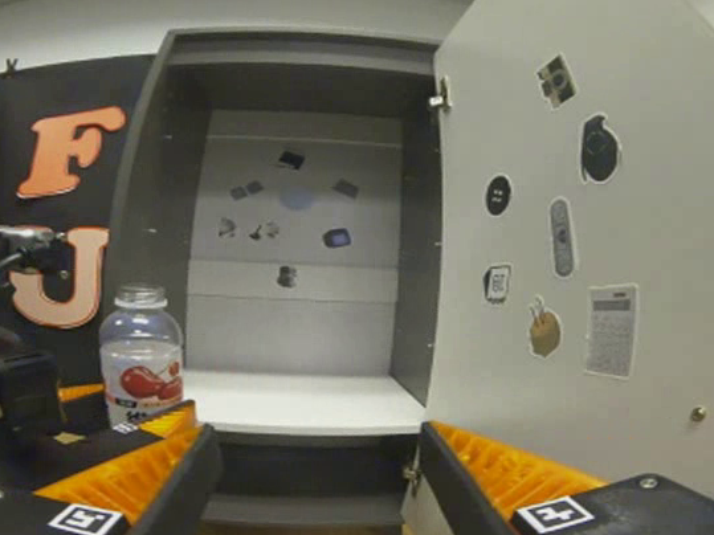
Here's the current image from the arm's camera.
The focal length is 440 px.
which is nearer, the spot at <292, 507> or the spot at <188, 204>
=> the spot at <292, 507>
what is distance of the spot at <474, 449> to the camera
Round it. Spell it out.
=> five inches
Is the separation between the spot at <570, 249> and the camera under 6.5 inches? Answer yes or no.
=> no
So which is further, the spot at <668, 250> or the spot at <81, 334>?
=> the spot at <81, 334>
